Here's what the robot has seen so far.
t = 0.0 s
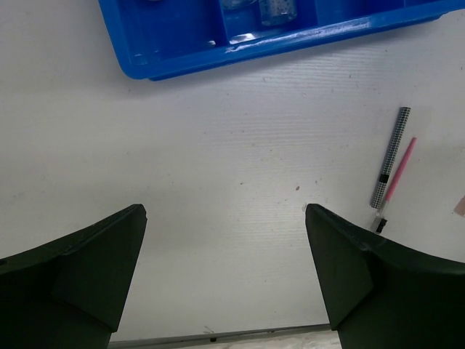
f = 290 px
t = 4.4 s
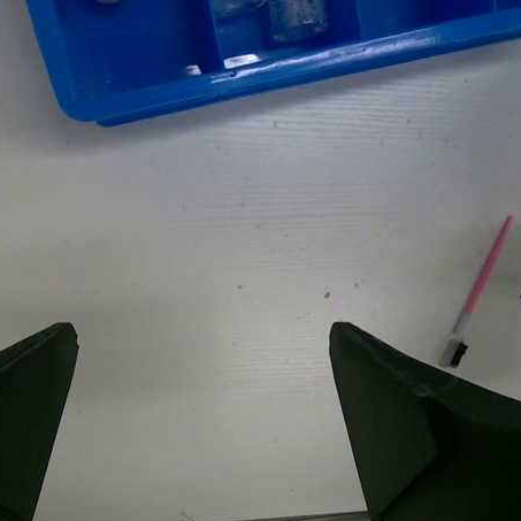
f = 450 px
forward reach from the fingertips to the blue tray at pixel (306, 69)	15.9 centimeters
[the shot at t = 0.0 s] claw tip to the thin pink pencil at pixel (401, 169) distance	30.3 centimeters
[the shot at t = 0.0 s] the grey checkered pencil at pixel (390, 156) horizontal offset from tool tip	right by 20.2 centimeters
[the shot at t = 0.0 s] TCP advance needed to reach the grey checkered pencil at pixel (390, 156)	16.2 centimeters
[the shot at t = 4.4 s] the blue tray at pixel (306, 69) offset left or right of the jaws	right by 5.4 centimeters
